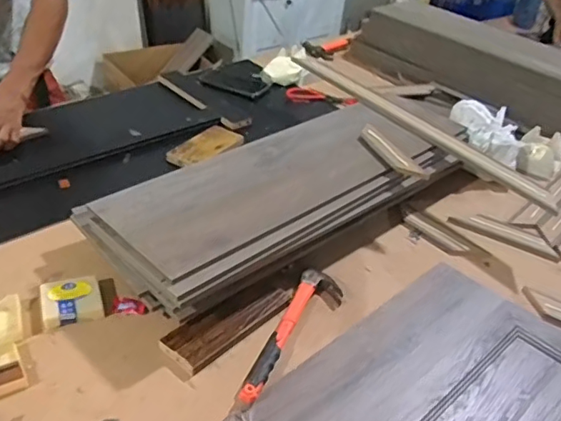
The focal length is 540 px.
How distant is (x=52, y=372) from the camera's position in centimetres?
62.5

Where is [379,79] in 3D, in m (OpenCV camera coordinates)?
(0.263, -0.345, 1.465)

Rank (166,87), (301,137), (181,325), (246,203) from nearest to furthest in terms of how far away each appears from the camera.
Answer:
(181,325) → (246,203) → (301,137) → (166,87)

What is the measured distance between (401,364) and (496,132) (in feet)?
1.869

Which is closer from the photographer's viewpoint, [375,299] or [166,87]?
[375,299]

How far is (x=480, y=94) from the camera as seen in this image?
1323 mm

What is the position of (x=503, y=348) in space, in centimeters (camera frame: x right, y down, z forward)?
(29.5, 18.3, 69.5)

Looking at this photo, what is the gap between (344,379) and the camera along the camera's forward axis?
2.126ft

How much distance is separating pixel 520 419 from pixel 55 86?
120.4cm

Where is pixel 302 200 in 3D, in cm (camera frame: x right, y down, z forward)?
(3.2, -1.3, 78.9)

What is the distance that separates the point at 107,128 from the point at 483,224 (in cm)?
74.6

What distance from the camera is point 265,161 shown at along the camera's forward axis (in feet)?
2.764

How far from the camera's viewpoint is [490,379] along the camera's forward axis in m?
0.657

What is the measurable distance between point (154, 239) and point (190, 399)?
0.662ft

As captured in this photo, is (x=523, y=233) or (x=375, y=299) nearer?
(x=375, y=299)

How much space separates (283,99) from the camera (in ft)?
4.268

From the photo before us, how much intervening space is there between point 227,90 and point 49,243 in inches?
25.24

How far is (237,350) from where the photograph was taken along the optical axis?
2.231 ft

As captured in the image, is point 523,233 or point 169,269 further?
point 523,233

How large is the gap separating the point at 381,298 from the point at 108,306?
38.7cm

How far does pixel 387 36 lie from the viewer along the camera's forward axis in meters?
1.443

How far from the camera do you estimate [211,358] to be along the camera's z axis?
2.159ft

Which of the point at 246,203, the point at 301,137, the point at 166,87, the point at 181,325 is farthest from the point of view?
the point at 166,87
